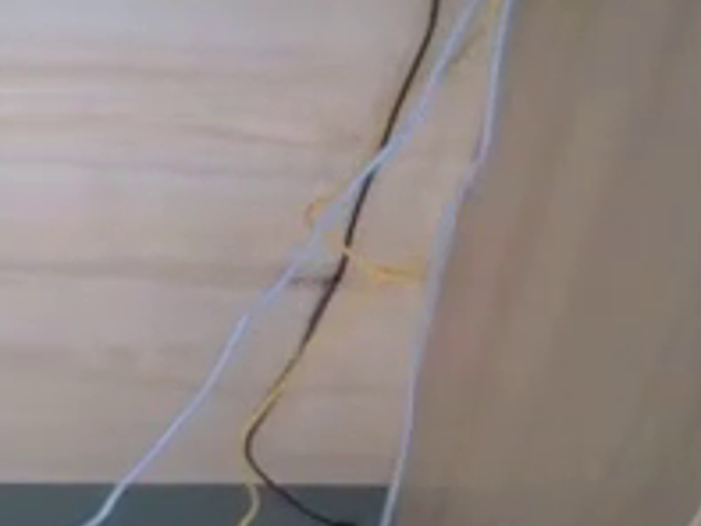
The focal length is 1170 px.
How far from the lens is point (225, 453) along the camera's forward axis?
122.5cm

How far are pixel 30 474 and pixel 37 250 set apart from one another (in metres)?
0.307

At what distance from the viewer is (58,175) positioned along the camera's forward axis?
38.90 inches

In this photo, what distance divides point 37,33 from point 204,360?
364mm

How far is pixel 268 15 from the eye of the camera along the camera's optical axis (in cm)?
90.9

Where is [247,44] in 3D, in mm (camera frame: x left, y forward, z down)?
(78, 924, -160)

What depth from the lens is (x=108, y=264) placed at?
1053 millimetres

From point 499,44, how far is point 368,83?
0.443 feet

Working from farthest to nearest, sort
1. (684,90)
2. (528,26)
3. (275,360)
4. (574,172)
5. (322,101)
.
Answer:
1. (275,360)
2. (322,101)
3. (528,26)
4. (574,172)
5. (684,90)

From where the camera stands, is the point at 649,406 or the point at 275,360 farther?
the point at 275,360

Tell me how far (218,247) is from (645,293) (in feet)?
1.575

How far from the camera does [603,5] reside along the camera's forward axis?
0.740m

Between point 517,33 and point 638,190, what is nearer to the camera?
point 638,190

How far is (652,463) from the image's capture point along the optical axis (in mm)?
631

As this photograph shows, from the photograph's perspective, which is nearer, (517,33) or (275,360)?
(517,33)

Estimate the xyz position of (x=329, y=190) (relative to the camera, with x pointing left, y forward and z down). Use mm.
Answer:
(19, 1017, -56)

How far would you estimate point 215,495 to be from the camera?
1.232m

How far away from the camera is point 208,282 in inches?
42.31

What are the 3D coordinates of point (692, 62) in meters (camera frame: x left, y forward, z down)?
(-0.168, 0.619, -0.097)

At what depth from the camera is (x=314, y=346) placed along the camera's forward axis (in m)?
1.133

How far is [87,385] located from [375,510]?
32.4 cm

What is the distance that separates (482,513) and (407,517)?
270mm

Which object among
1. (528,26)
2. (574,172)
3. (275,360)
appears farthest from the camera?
(275,360)
